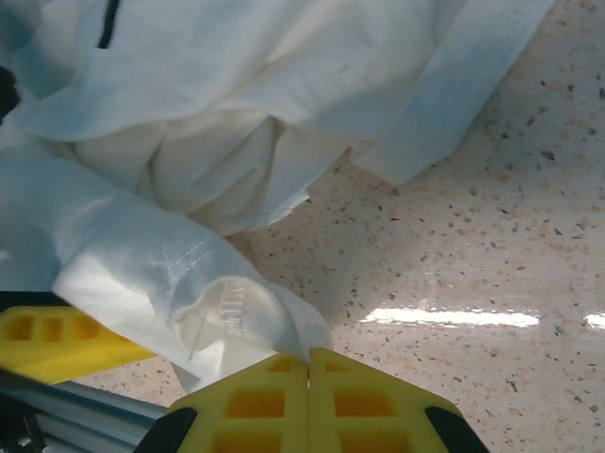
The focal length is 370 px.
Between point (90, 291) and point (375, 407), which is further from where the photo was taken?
point (90, 291)

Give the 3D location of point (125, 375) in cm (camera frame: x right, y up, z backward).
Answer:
(-14.0, -11.4, -28.8)

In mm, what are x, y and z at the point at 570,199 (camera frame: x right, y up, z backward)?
(91, 11, -125)

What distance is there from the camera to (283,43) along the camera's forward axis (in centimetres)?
13.4

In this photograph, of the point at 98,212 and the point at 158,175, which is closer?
the point at 98,212

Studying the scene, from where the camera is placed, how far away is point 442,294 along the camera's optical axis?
0.153m

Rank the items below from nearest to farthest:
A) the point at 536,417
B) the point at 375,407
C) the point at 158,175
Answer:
the point at 375,407, the point at 536,417, the point at 158,175

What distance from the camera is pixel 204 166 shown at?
17.0 cm

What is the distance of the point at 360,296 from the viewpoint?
0.172 meters

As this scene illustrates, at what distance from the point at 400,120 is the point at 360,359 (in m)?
0.113

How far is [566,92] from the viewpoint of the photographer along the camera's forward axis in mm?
119

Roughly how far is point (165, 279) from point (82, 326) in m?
0.063

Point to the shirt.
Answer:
(236, 311)

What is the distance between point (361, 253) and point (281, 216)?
0.042 meters

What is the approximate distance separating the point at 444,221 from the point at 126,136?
0.468 feet

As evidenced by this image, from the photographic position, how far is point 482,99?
0.129 m

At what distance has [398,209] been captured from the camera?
6.05 inches

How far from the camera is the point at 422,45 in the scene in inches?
5.29
